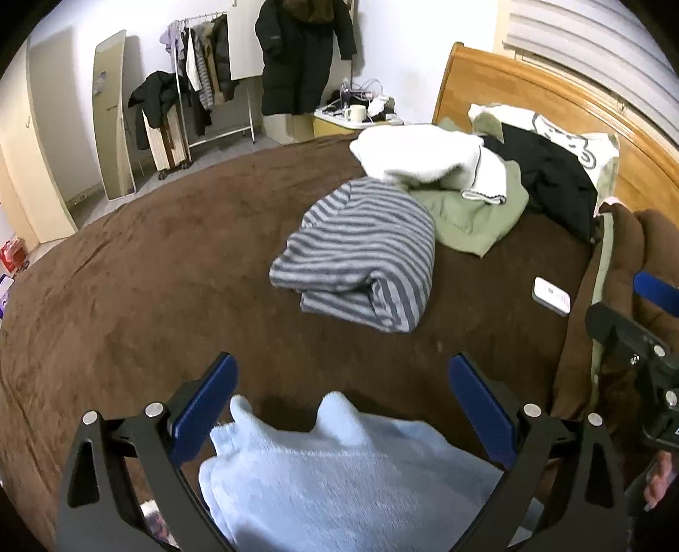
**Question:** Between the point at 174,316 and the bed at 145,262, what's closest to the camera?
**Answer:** point at 174,316

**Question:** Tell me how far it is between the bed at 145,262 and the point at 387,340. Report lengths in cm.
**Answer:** 48.8

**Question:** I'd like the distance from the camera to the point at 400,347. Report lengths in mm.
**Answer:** 351

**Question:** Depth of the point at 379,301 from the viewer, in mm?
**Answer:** 343

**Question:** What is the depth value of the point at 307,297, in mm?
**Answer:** 379

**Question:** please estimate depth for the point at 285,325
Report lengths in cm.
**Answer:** 37.1

